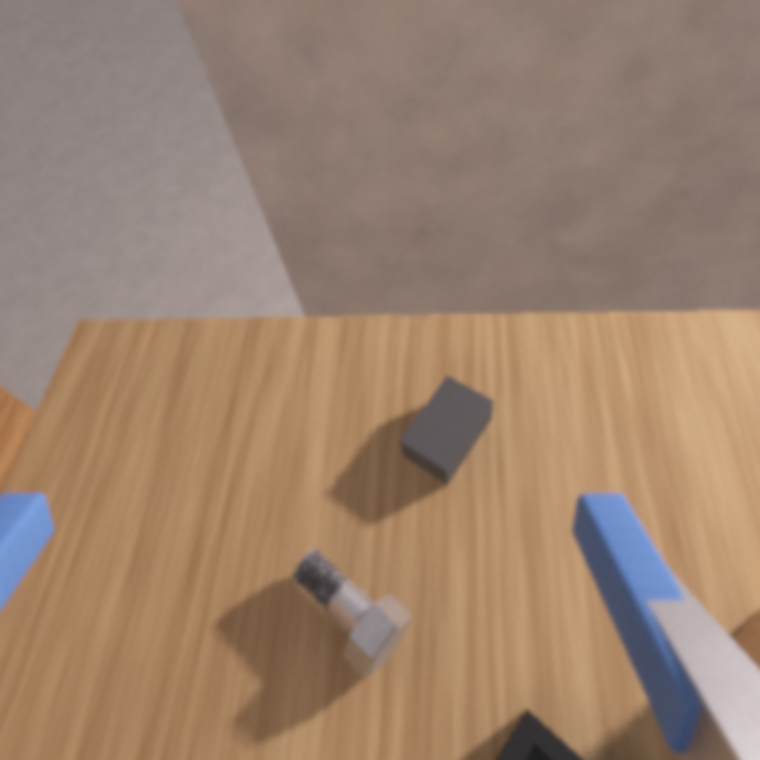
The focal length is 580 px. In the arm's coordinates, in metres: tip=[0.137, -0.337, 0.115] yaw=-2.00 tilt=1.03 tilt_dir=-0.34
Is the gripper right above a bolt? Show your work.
Bolt: pixel (354, 612)
Spot straight below the gripper: (404, 640)
Offset right in the picture ~ -0.017 m
Offset up in the picture ~ 0.008 m
Picture right, in the arm's axes = (cos(yaw), sin(yaw)) = (cos(-2.00), sin(-2.00)) = (-0.416, -0.909)
Picture up, in the arm's axes = (-sin(yaw), cos(yaw)) = (0.909, -0.416)
Move = offset right * picture right + offset up * picture up = -0.017 * (-0.416, -0.909) + 0.008 * (0.909, -0.416) = (0.014, 0.012) m
New position = tip + move = (0.137, -0.337) + (0.014, 0.012) = (0.151, -0.325) m
Length of the move = sqrt(0.014**2 + 0.012**2) = 0.018 m
Lined up (within 0.02 m)? 0.018 < 0.02, so yes
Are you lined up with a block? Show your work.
Block: pixel (446, 429)
Spot straight below the gripper: (404, 640)
Offset right in the picture ~ 0.025 m
Offset up in the picture ~ 0.082 m
Picture right, in the arm's axes = (cos(yaw), sin(yaw)) = (cos(-2.00), sin(-2.00)) = (-0.416, -0.909)
Picture up, in the arm's axes = (-sin(yaw), cos(yaw)) = (0.909, -0.416)
Move = offset right * picture right + offset up * picture up = 0.025 * (-0.416, -0.909) + 0.082 * (0.909, -0.416) = (0.064, -0.057) m
New position = tip + move = (0.137, -0.337) + (0.064, -0.057) = (0.201, -0.394) m
Length of the move = sqrt(0.064**2 + (-0.057)**2) = 0.086 m
Lined up (within 0.02 m)? 0.086 >= 0.02, so no
